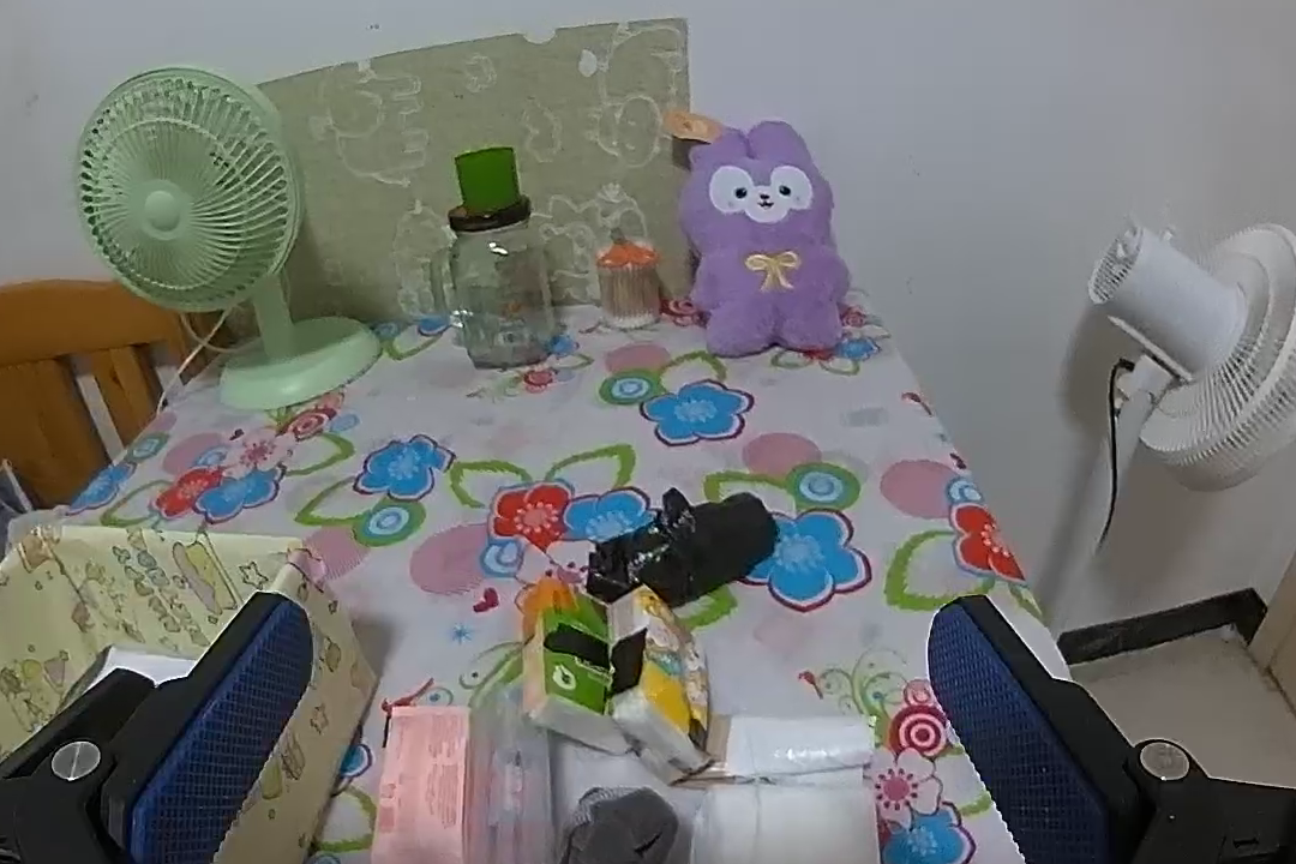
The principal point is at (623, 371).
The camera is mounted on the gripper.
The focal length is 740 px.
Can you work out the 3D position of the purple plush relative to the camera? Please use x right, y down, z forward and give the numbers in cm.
(11.7, -16.0, 61.9)
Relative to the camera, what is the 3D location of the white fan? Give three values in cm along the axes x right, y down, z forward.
(59.7, -5.4, 53.2)
